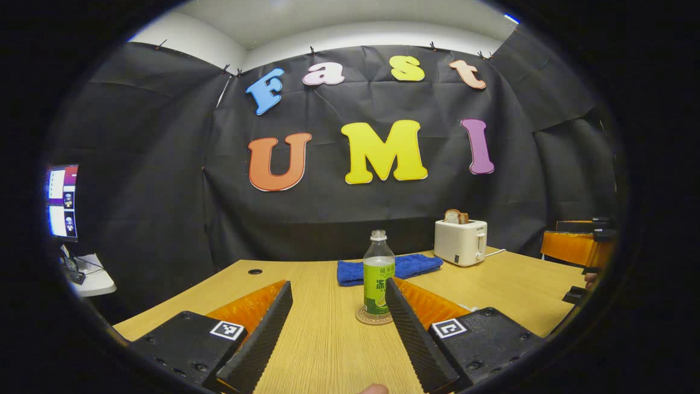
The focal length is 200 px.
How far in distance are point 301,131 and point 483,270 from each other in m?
0.914

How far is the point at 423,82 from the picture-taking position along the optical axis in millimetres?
777

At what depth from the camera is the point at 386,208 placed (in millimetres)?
717

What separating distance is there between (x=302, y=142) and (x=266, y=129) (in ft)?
0.695

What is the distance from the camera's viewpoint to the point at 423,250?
73.7cm

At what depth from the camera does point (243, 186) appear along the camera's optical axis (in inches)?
29.19

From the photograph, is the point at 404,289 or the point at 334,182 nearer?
the point at 404,289

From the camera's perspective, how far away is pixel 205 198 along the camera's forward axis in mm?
705

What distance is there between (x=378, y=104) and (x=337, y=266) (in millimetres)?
776

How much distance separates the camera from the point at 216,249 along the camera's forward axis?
69.9cm

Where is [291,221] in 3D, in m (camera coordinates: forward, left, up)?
(0.721, 0.229, -0.109)

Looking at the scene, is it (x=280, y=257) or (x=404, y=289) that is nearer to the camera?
(x=404, y=289)

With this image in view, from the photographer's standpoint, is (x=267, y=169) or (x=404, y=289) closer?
(x=404, y=289)

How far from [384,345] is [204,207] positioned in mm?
897

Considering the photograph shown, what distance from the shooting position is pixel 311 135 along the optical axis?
2.541 feet

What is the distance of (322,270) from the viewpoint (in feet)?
1.971

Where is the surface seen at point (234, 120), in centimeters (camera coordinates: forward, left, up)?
(79.5, 58.8, 46.4)
